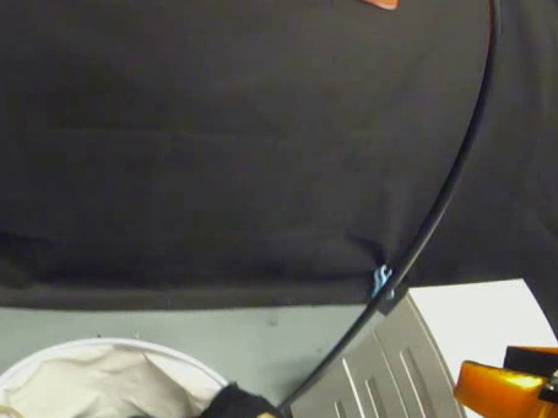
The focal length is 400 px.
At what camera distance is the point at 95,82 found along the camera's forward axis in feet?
2.160

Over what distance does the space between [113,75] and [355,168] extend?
0.598 metres

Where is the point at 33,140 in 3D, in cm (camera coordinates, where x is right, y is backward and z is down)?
(-47.8, -67.6, -17.8)

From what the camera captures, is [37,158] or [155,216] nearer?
[37,158]

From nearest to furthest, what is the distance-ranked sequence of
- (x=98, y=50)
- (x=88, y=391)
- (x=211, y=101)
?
1. (x=88, y=391)
2. (x=98, y=50)
3. (x=211, y=101)

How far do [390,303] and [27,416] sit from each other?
4.266ft

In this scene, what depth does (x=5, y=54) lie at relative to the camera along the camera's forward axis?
547mm

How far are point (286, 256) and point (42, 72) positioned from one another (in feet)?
2.726

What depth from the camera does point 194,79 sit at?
0.722 metres

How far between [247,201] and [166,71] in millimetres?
402

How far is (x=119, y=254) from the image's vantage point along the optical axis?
3.138ft

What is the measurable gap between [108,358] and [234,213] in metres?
0.553

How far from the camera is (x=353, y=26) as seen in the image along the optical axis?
0.701 m

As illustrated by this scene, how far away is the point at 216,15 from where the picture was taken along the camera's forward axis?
648 mm

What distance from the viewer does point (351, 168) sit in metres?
0.970

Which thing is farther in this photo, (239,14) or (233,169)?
(233,169)

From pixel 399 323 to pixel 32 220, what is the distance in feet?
2.819

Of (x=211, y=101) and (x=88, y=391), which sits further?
(x=211, y=101)

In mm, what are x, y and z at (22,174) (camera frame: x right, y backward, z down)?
(-537, -711, -102)

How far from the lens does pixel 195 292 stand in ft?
3.776

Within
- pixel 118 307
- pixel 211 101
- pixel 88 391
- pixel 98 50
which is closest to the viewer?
pixel 88 391

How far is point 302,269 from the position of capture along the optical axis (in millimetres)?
1205

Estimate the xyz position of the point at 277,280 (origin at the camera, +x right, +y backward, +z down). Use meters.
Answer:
(0.001, -1.217, 0.244)
